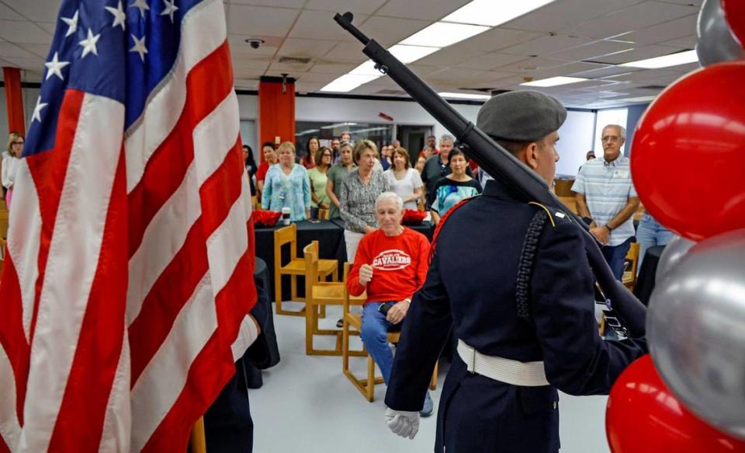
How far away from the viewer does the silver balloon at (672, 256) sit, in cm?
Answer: Estimated at 104 cm.
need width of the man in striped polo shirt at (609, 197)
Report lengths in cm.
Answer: I'd say 40 cm.
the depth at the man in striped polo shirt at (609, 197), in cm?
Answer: About 396 cm.
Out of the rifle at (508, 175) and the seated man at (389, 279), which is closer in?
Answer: I'd say the rifle.
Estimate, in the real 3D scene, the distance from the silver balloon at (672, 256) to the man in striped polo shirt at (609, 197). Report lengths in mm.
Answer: Around 3110 mm.
